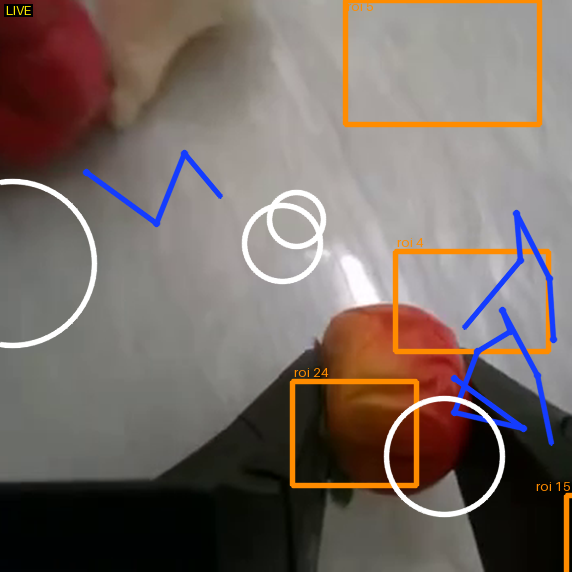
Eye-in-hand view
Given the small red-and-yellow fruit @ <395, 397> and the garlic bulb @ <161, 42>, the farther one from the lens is the garlic bulb.
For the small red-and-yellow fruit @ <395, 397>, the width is 1 in.
